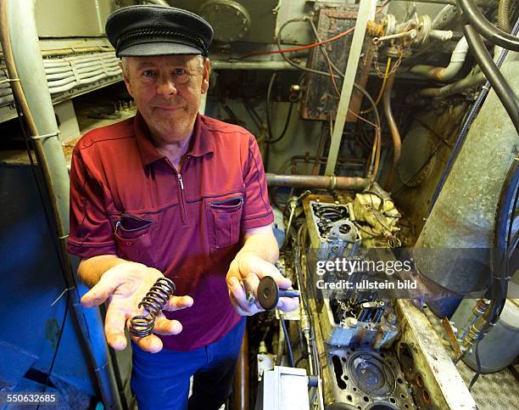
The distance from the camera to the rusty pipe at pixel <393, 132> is 65.0 in.
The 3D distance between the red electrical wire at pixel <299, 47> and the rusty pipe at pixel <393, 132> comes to 24.5 in.
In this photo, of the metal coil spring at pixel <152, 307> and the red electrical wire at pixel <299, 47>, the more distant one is the red electrical wire.
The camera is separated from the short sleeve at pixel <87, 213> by 27.6 in.
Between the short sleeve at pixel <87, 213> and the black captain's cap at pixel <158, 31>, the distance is 15.7 in.
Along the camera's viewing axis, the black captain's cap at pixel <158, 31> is 25.3 in out.
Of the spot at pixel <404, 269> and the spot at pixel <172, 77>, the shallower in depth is the spot at pixel <172, 77>.
